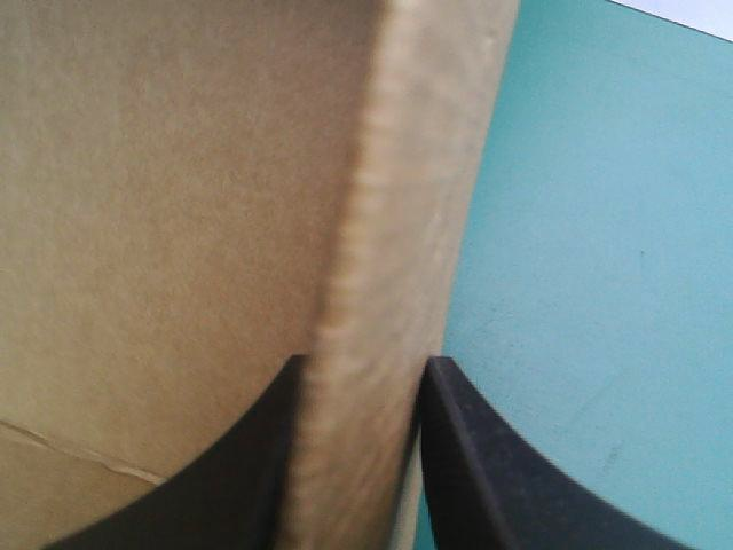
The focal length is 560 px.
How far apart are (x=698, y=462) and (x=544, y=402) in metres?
0.100

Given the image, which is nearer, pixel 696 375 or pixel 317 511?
pixel 317 511

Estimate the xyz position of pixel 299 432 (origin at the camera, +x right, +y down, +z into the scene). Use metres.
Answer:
(-0.011, 0.030, 0.091)

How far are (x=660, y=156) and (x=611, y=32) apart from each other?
0.129 m

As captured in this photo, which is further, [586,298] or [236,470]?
[586,298]

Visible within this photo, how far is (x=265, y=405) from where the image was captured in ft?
0.312

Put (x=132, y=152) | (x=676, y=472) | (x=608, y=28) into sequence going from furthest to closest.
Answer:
(x=608, y=28) → (x=676, y=472) → (x=132, y=152)

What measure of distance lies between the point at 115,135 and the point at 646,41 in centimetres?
48.5

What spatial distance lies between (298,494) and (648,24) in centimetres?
54.7

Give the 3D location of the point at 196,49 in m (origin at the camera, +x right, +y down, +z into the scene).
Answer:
(-0.046, -0.054, 0.156)

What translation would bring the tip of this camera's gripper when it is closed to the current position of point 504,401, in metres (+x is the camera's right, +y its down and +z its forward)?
(0.096, 0.075, 0.276)

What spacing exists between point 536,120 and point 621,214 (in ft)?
0.346

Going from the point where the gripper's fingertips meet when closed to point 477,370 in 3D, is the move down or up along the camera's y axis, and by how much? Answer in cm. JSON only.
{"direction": "down", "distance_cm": 5.6}

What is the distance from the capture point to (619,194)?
1.471 ft

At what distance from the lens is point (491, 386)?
1.322 feet

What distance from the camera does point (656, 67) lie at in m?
0.489

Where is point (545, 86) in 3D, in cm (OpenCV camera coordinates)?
(15.6, -14.0, 49.3)

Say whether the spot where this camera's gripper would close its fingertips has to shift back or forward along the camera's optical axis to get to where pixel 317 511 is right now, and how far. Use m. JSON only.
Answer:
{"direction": "back", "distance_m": 0.035}

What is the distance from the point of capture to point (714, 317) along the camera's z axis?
15.91 inches

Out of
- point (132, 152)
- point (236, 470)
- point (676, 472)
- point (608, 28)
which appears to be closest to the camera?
point (236, 470)

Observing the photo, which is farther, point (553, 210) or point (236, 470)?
point (553, 210)

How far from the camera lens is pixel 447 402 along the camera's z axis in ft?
0.320

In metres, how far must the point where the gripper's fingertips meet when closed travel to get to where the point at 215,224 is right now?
0.074

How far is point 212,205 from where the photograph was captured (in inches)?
6.51

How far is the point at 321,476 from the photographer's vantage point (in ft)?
0.285

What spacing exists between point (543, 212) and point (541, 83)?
0.408 feet

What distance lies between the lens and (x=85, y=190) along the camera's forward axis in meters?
0.168
